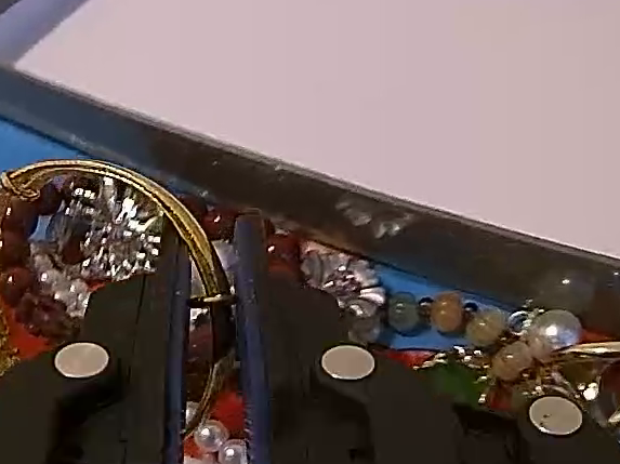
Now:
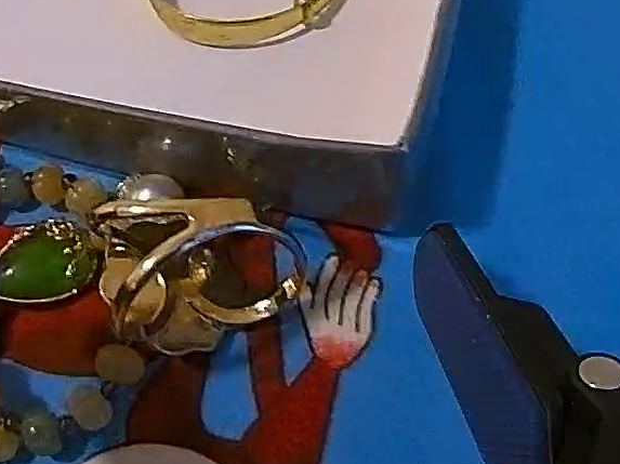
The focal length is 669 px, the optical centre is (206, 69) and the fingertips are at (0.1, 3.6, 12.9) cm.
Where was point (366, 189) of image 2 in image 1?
out of view
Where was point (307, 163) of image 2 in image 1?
out of view
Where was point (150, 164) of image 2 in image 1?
[551, 300]
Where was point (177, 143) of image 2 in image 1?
[577, 280]
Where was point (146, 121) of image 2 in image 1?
[558, 256]
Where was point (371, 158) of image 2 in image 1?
out of view
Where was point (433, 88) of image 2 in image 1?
out of view
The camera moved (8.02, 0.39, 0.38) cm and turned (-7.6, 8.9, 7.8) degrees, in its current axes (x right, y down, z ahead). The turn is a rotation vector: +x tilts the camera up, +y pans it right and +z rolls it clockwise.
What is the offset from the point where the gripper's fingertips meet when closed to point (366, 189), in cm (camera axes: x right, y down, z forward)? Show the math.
Match in image 1: out of view, so can't triangulate
Estimated depth ≈ 12.9 cm
Right of the camera = (x - centre x) × depth / focal length = (366 - 206) × 12.9 / 669 = 3.1 cm
Down from the camera = (y - centre y) × depth / focal length = (189 - 69) × 12.9 / 669 = 2.3 cm
Offset = (right, down, depth) - fingertips = (3.1, 2.3, 12.9) - (0.1, 3.6, 12.9) = (3.0, -1.3, 0.0) cm
If I closed now, would that point be between the fingertips? maybe
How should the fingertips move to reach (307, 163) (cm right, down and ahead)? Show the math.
Match in image 1: out of view, so can't triangulate
Estimated depth ≈ 12.7 cm
Right of the camera = (x - centre x) × depth / focal length = (307 - 206) × 12.7 / 669 = 1.9 cm
Down from the camera = (y - centre y) × depth / focal length = (163 - 69) × 12.7 / 669 = 1.8 cm
Offset = (right, down, depth) - fingertips = (1.9, 1.8, 12.7) - (0.1, 3.6, 12.9) = (1.8, -1.8, -0.2) cm
If I closed now, would that point be between the fingertips? no
